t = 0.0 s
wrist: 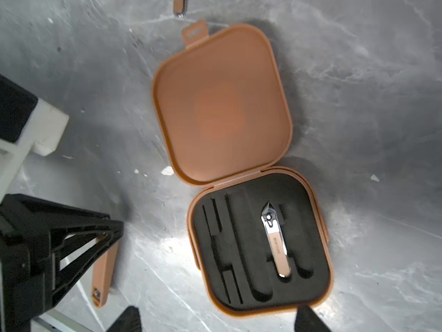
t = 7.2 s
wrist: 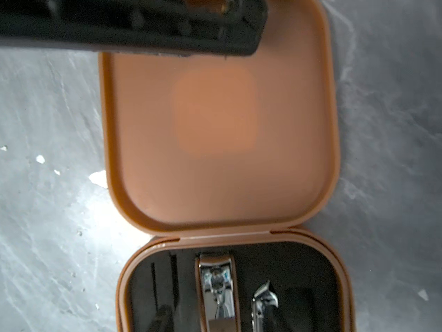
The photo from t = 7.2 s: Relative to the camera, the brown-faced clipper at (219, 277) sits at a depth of 11 centimetres.
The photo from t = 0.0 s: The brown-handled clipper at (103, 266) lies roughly 18 centimetres from the fingertips.
